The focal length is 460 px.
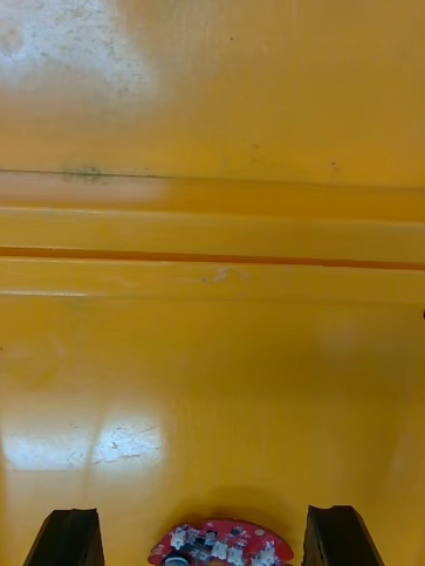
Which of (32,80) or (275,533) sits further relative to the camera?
(275,533)

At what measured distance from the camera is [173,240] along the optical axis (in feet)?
0.544

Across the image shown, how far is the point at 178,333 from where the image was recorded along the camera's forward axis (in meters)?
0.245

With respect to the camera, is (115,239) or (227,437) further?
(227,437)

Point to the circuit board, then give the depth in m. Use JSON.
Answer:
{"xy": [221, 559], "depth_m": 0.284}

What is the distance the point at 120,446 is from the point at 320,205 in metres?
0.179

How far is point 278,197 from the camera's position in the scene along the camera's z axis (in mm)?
204

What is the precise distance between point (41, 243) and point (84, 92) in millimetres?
82

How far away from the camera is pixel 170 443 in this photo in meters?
0.268

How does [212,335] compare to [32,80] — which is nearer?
[32,80]

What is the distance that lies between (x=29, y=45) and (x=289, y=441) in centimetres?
24.4

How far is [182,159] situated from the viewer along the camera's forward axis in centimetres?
21.8

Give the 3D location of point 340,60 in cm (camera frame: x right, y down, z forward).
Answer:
(5.6, -9.8, 20.8)

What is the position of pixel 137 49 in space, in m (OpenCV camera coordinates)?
(-0.032, -0.101, 0.202)

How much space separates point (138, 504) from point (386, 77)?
0.273 meters

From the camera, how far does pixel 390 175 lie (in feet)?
0.738

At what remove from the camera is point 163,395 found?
25.7cm

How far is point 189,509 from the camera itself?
0.285m
